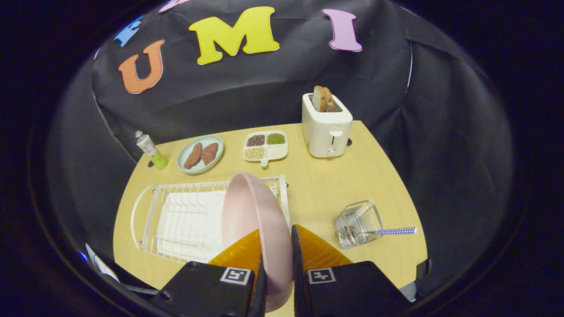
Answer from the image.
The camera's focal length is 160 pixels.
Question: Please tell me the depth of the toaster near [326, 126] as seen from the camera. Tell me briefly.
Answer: Close to 412 mm.

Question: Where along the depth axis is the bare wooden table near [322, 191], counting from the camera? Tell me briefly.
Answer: Depth: 430 mm.

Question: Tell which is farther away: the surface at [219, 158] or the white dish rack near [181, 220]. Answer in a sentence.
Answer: The surface at [219, 158] is the more distant one.

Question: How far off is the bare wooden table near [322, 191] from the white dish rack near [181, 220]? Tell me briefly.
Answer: 437 mm

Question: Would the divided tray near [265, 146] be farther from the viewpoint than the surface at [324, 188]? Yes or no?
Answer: yes

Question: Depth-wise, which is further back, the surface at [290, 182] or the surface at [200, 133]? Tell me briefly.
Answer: The surface at [200, 133], I'd say.

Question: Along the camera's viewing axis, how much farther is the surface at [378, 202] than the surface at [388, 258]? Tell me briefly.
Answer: Something like 129 mm.

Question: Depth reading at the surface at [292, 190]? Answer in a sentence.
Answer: The depth is 446 mm.

